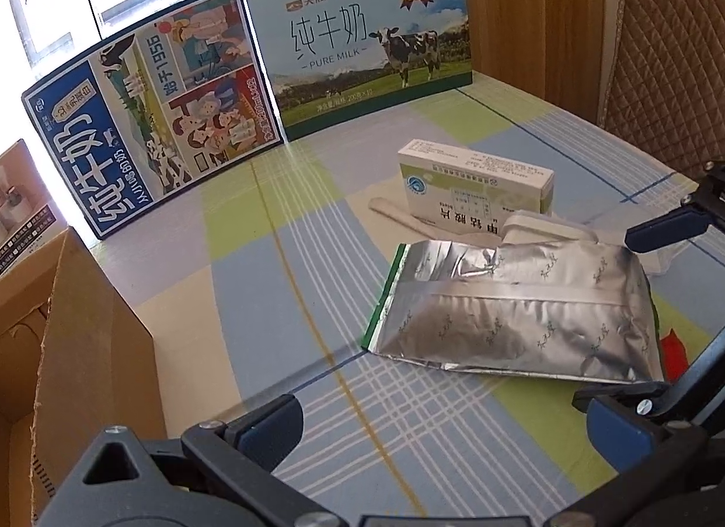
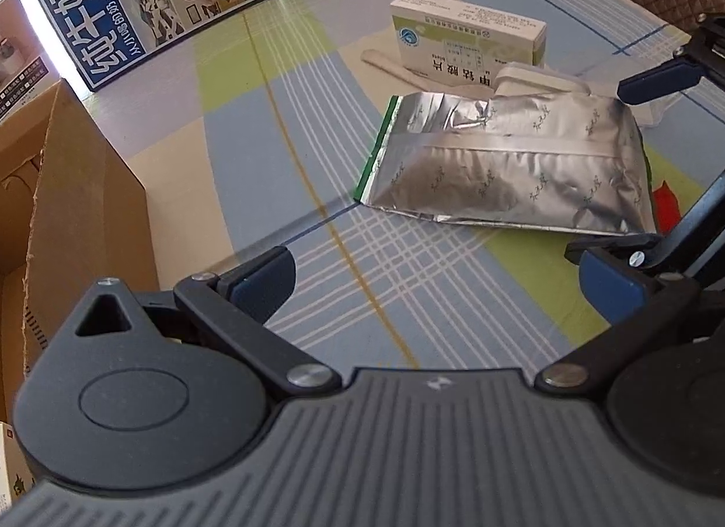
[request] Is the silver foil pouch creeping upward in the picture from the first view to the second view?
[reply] yes
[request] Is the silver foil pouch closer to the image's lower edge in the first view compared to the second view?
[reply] yes
